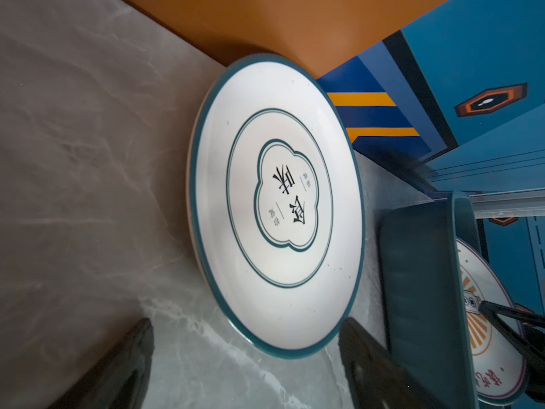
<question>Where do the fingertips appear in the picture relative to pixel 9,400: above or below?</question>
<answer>above</answer>
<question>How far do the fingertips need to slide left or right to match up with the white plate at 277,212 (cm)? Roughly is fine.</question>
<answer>2 right</answer>
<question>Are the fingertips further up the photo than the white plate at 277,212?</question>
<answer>no</answer>
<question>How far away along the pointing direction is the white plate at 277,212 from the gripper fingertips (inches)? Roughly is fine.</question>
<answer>3</answer>
